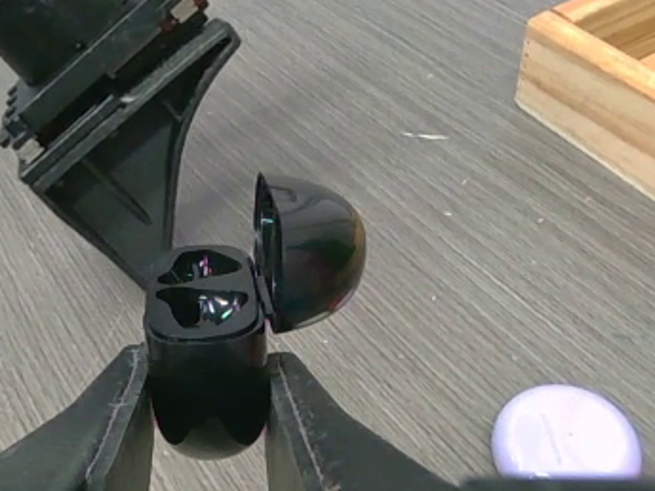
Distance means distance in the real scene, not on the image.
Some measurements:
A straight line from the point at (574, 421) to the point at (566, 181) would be 15.0 centimeters long.
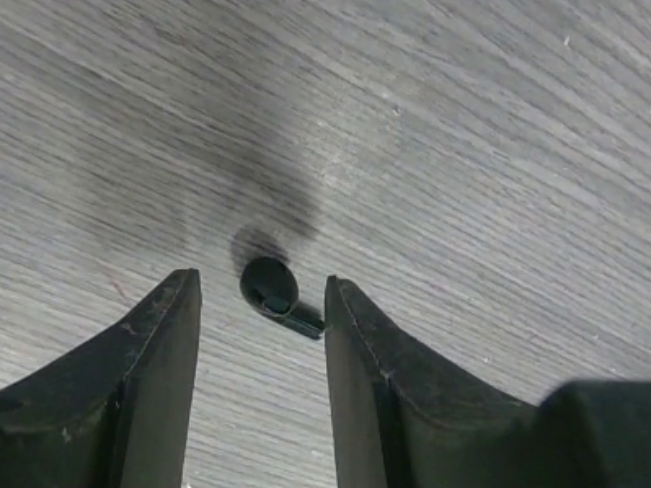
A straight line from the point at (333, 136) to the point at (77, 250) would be 6.7 centimeters long.
